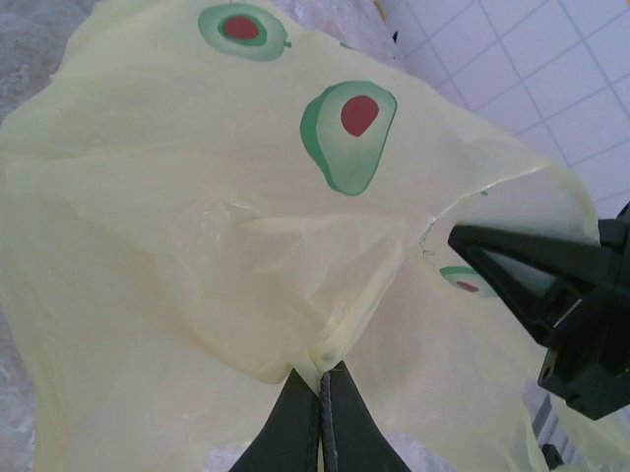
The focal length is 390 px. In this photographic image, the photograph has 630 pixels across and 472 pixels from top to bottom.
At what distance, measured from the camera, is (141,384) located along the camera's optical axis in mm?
250

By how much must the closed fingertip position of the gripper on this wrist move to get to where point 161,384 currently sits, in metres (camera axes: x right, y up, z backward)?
(-0.102, -0.065, -0.159)

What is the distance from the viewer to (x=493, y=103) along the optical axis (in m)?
0.612

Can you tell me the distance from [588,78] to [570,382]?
1.682 ft

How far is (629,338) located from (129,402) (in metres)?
0.272

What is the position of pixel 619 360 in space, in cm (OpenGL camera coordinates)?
(12.9, -5.2, -16.1)

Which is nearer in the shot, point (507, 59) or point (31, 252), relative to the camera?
point (31, 252)

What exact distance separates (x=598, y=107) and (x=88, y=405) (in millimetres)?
664

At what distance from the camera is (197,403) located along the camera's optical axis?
262 millimetres

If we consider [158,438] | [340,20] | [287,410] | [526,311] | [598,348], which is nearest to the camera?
[287,410]

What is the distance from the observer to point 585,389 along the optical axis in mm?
175

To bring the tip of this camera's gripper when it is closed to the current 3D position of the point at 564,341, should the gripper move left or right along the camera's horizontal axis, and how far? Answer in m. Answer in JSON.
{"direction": "right", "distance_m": 0.124}

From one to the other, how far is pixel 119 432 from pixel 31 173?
0.566ft

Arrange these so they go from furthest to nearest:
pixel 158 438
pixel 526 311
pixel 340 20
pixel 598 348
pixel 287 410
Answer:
pixel 340 20 > pixel 158 438 > pixel 526 311 > pixel 598 348 > pixel 287 410

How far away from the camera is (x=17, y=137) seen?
0.799 feet

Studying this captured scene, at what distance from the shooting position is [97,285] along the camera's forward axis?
0.248 m

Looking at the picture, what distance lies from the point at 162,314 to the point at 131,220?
6.5 centimetres

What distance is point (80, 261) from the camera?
247mm

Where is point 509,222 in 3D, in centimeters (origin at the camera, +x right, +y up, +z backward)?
(10.7, 0.8, -21.1)

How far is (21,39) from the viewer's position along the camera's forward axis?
0.287 meters

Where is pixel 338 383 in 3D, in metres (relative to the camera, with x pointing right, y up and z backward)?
(0.005, -0.028, -0.074)

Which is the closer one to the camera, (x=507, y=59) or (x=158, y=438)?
(x=158, y=438)

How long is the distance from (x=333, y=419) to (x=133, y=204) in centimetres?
23.6

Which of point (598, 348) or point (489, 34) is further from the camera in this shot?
point (489, 34)

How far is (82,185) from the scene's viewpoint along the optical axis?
253 mm

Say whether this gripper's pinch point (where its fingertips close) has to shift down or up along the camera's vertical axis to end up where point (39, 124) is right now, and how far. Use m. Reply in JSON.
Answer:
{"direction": "up", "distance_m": 0.108}

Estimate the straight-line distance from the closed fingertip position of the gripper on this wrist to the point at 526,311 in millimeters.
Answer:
167
